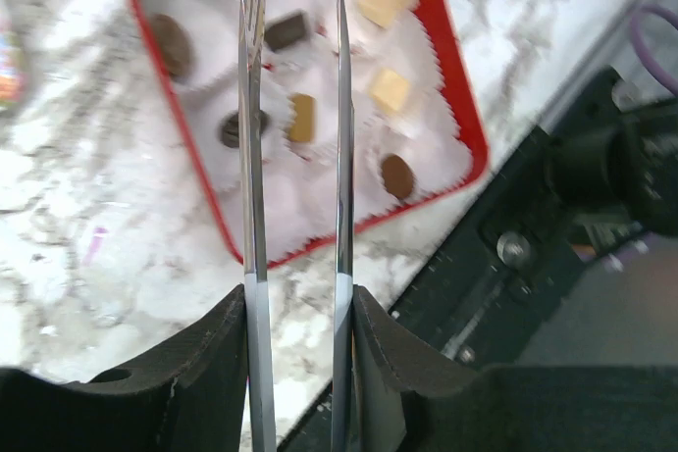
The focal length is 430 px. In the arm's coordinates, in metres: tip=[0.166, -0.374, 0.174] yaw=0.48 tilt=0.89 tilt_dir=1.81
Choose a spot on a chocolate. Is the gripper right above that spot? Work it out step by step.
Chocolate: pixel (396, 174)
Spot straight below the gripper: (244, 263)
Error right in the picture: about 0.105 m
Error up in the picture: about 0.065 m
Picture right, in the arm's axes = (cos(yaw), sin(yaw)) = (cos(0.48), sin(0.48)) = (0.887, 0.462)
Picture up, in the arm's axes = (-sin(yaw), cos(yaw)) = (-0.462, 0.887)
Move = error right * picture right + error up * picture up = 0.105 * (0.887, 0.462) + 0.065 * (-0.462, 0.887) = (0.063, 0.106) m
New position = tip + move = (0.166, -0.374) + (0.063, 0.106) = (0.229, -0.268) m
Length of the move = sqrt(0.063^2 + 0.106^2) = 0.123 m
Lined up (within 0.02 m)? 0.123 >= 0.02, so no
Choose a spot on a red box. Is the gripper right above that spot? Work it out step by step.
Red box: pixel (438, 19)
Spot straight below the gripper: (244, 263)
Error right in the picture: about 0.121 m
Error up in the picture: about 0.165 m
Picture right, in the arm's axes = (cos(yaw), sin(yaw)) = (cos(0.48), sin(0.48)) = (0.887, 0.462)
Picture up, in the arm's axes = (-sin(yaw), cos(yaw)) = (-0.462, 0.887)
Move = error right * picture right + error up * picture up = 0.121 * (0.887, 0.462) + 0.165 * (-0.462, 0.887) = (0.031, 0.202) m
New position = tip + move = (0.166, -0.374) + (0.031, 0.202) = (0.197, -0.172) m
Length of the move = sqrt(0.031^2 + 0.202^2) = 0.204 m
Lined up (within 0.02 m)? 0.204 >= 0.02, so no
